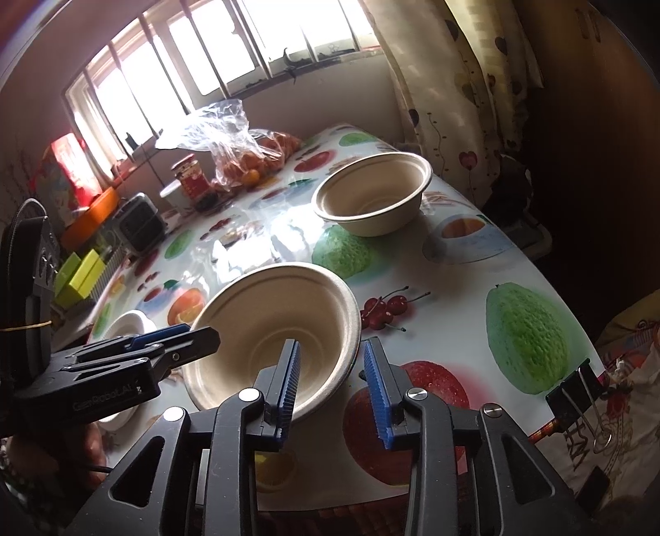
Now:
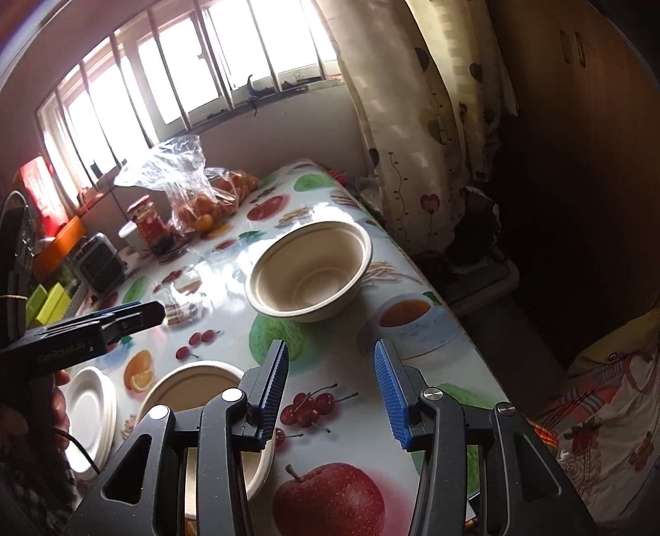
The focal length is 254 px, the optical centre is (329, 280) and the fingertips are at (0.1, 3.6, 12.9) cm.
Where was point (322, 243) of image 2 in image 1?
[381, 176]
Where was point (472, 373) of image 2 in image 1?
[530, 278]
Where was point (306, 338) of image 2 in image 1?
[372, 252]
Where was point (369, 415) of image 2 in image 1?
[444, 311]
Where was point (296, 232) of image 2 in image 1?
[356, 164]
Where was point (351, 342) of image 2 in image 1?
[416, 252]
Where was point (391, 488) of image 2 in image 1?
[475, 384]
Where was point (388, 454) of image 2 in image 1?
[469, 349]
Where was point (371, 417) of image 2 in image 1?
[446, 312]
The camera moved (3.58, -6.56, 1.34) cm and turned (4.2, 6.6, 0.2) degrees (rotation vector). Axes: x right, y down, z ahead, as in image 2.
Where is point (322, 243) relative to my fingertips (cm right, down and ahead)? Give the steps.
Same point in image 1: (381, 176)
Lens distortion: too large to triangulate
Estimated depth ≈ 28.7 cm
Right of the camera = (x − centre x) × depth / focal length = (322 − 329) × 28.7 / 254 = -0.8 cm
Down from the camera = (y − centre y) × depth / focal length = (243 − 280) × 28.7 / 254 = -4.2 cm
Offset = (right, down, depth) − fingertips = (-0.8, -4.2, 28.7) − (0.1, 3.6, 12.9) = (-0.9, -7.8, 15.8) cm
Between the fingers? no
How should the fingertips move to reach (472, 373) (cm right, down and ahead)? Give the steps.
Same point in image 1: (530, 278)
Lens distortion: too large to triangulate
Estimated depth ≈ 17.1 cm
Right of the camera ≈ 11.5 cm
Down from the camera ≈ 7.5 cm
Offset = (right, down, depth) − fingertips = (11.5, 7.5, 17.1) − (0.1, 3.6, 12.9) = (11.4, 3.9, 4.2) cm
Between the fingers? no
